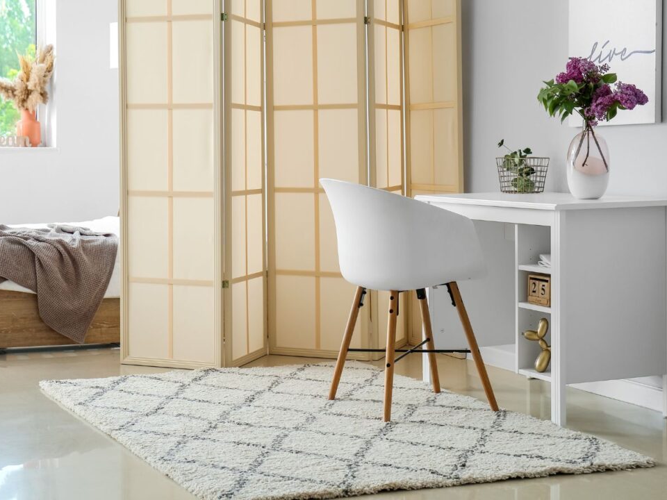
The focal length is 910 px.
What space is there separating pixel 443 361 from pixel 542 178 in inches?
39.2

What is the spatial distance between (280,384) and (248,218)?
0.85 m

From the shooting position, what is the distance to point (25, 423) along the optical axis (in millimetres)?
3004

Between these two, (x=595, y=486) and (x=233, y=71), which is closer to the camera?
(x=595, y=486)

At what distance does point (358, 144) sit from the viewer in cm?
402

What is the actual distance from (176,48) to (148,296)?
109 cm

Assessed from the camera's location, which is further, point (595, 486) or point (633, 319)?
point (633, 319)

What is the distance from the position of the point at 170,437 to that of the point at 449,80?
2136mm

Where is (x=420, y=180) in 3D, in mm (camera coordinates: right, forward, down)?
(411, 4302, -326)

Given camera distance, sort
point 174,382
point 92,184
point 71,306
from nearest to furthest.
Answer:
point 174,382 < point 71,306 < point 92,184

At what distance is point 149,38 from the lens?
12.8 ft

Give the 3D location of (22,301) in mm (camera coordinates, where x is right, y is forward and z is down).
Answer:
(-1474, 4242, 245)

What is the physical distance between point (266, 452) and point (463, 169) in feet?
6.31

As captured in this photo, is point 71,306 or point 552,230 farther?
point 71,306

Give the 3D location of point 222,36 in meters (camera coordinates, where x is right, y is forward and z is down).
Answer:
(-0.47, 3.80, -0.90)

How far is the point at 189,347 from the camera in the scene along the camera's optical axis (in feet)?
13.0

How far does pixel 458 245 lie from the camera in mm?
3034

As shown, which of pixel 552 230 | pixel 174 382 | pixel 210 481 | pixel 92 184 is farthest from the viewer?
pixel 92 184

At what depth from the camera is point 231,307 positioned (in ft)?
12.8

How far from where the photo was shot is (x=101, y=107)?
6772 mm

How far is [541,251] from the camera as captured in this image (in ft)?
10.7

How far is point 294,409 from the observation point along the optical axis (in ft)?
10.4

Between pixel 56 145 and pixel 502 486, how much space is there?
5.10m
